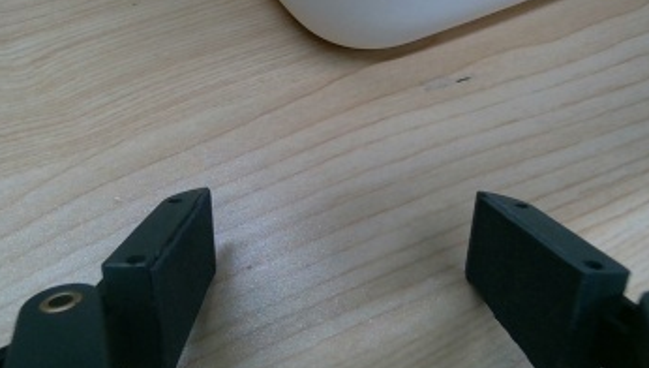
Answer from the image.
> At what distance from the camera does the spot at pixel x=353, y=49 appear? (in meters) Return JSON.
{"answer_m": 0.149}
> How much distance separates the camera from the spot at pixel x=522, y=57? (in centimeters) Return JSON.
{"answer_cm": 15.1}
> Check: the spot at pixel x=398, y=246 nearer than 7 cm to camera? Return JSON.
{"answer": false}
